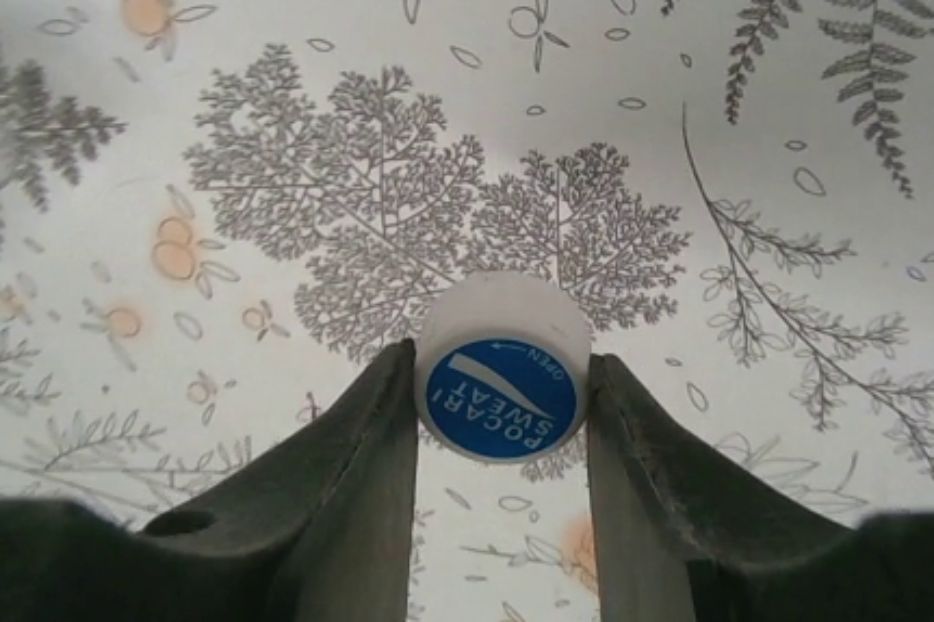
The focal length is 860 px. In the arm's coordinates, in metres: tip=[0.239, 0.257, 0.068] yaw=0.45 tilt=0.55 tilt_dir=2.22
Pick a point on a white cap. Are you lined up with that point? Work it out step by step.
White cap: pixel (503, 343)
Going straight down, the gripper lands at: (505, 368)
Gap right in the image ≈ 0.002 m
Gap up in the image ≈ 0.011 m
Image right, in the arm's axes = (cos(yaw), sin(yaw)) = (cos(0.45), sin(0.45)) = (0.900, 0.435)
Image up, in the arm's axes = (-sin(yaw), cos(yaw)) = (-0.435, 0.900)
Move = gap right × image right + gap up × image up = 0.002 × (0.900, 0.435) + 0.011 × (-0.435, 0.900) = (-0.003, 0.011) m
Target = tip + move = (0.239, 0.257) + (-0.003, 0.011) = (0.236, 0.268) m
Length of the move = √((-0.003)² + 0.011²) = 0.011 m
Lined up (within 0.02 m)? 0.011 < 0.02, so yes
